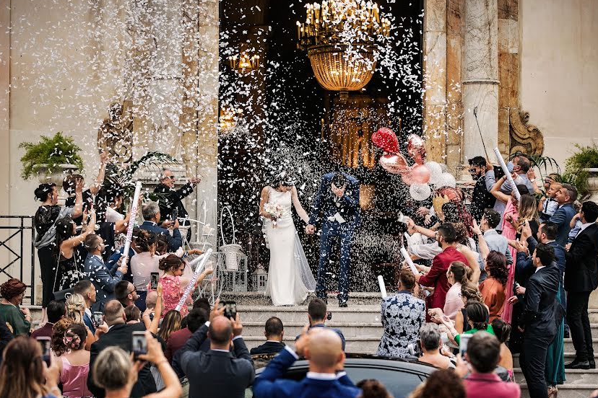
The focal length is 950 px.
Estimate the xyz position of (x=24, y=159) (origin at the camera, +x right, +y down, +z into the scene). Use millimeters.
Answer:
(-3800, -546, 13117)

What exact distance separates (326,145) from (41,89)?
6934 millimetres

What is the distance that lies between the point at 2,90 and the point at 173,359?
863 centimetres

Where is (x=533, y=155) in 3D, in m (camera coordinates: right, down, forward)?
(3.57, -0.67, 14.43)

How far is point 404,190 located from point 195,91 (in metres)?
6.23

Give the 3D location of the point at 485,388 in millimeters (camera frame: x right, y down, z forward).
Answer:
(955, 970, 4854)

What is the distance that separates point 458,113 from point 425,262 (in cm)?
373

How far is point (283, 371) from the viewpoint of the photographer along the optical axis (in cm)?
498

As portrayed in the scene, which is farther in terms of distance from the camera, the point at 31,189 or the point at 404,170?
the point at 31,189

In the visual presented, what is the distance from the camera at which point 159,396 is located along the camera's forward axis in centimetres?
475

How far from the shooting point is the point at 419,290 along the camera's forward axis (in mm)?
9906

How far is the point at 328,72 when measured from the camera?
15271 millimetres

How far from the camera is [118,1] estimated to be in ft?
45.8

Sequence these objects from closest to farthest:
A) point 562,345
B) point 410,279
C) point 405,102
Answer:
1. point 410,279
2. point 562,345
3. point 405,102

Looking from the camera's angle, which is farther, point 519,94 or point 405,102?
point 405,102

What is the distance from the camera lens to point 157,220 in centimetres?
1035

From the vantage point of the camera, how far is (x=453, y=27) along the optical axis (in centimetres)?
1439

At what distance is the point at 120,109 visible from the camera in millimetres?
13761

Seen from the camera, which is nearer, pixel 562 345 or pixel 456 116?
pixel 562 345

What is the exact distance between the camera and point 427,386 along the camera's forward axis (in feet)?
13.8

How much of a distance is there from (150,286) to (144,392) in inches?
142

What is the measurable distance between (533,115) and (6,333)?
1013 centimetres

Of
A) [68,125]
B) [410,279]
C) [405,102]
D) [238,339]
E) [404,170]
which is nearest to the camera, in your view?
[238,339]
